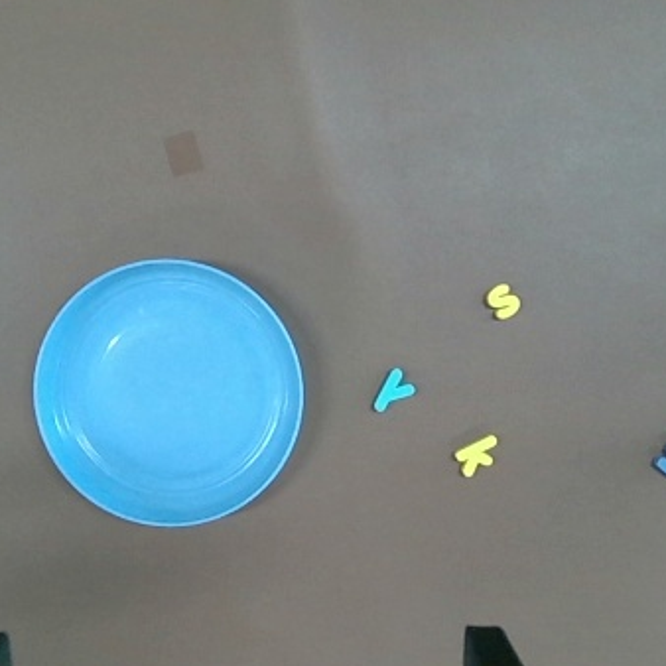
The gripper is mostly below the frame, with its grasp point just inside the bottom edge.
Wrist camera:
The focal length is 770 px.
To be in line with the blue plate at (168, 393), the fingertips should slide 3.2 inches to the left.
